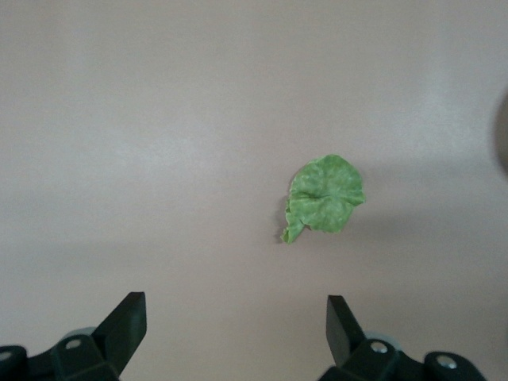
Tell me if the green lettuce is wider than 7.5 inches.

no

